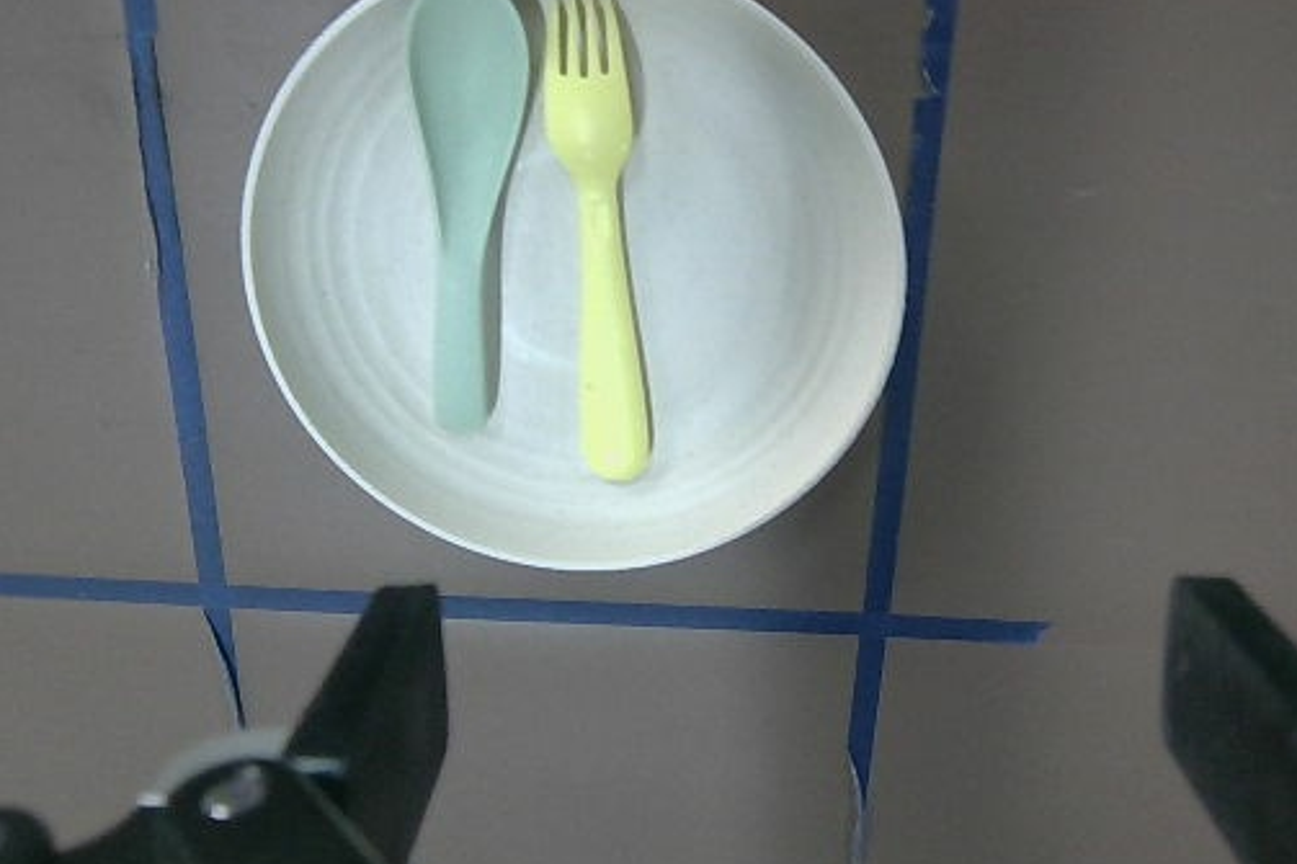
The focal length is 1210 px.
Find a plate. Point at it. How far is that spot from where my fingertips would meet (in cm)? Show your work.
Where the fingertips would meet: pixel (801, 608), depth ≈ 15.9 cm
Plate: pixel (759, 192), depth ≈ 37.6 cm
Ahead = object depth − fingertip depth = 37.6 − 15.9 = 21.7 cm
Right of the fingertips ≈ 0.2 cm
Down from the fingertips ≈ -7.7 cm
Distance = √(ahead² + right² + down²) = √(21.7² + 0.2² + (-7.7)²) = 23.0 cm
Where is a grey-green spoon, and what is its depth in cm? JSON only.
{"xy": [468, 37], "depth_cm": 34.2}
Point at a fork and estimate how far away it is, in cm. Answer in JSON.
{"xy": [586, 112], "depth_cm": 35.1}
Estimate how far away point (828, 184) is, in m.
0.367
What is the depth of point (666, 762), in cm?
46.4
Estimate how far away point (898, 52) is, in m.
0.363
